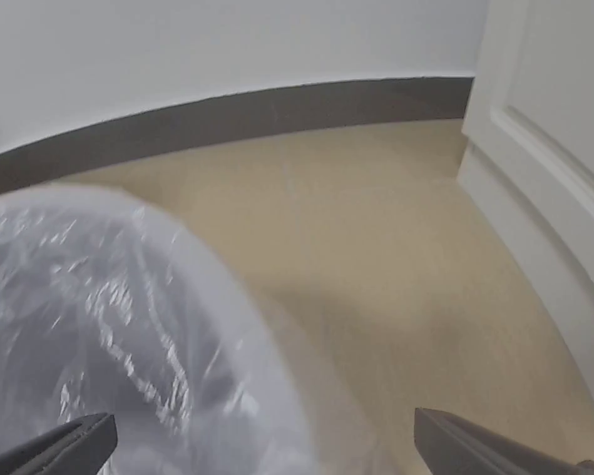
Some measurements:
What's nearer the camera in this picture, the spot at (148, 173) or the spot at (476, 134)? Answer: The spot at (476, 134).
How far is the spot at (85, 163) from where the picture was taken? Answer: About 22.1 inches.
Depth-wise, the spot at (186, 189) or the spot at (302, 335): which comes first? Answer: The spot at (302, 335).
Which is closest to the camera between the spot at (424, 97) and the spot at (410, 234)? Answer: The spot at (410, 234).
